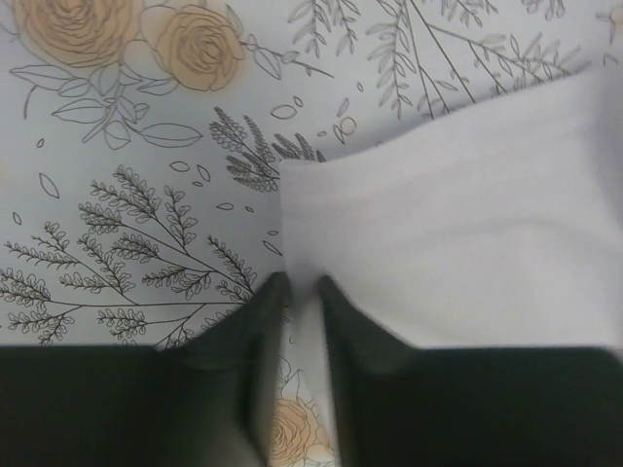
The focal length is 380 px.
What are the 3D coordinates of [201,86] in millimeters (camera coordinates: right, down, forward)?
(-35, -52, 130)

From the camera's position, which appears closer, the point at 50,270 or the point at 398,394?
the point at 398,394

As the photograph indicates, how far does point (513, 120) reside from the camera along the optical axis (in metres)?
0.139

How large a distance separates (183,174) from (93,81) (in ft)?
0.137

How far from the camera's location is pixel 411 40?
0.432ft

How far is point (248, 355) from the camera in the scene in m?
0.073

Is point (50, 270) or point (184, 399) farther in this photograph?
point (50, 270)

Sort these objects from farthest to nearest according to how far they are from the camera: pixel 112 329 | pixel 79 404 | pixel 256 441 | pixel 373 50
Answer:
1. pixel 112 329
2. pixel 373 50
3. pixel 256 441
4. pixel 79 404

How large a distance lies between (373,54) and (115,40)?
0.087 metres

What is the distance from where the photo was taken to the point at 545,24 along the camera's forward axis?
0.134 metres

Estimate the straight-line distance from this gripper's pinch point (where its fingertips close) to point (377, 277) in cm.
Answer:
3.0

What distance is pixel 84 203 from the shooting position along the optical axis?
13.8cm

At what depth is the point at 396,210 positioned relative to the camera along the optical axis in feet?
0.472

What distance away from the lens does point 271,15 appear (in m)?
0.126

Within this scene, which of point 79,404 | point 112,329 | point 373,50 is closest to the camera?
point 79,404

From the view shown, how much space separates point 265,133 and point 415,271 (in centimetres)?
7.8

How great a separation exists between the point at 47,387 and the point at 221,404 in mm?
23

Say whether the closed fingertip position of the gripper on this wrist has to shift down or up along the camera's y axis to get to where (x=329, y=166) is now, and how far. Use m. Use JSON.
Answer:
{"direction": "up", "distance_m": 0.043}

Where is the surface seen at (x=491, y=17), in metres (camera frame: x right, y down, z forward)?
(0.066, -0.077, 0.132)

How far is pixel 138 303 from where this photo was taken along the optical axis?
15.0 centimetres

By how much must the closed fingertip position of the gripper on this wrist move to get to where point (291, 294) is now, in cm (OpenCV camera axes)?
(-0.4, 0.5, 0.3)

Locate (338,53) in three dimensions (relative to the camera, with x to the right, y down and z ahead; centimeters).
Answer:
(1.2, -6.3, 13.1)

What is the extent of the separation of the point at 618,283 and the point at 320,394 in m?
0.136

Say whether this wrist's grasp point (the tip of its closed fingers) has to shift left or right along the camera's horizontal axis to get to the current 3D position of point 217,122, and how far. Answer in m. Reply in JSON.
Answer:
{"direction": "left", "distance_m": 0.029}

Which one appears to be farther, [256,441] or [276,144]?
[276,144]

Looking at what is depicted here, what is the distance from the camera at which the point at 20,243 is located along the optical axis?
5.49 inches
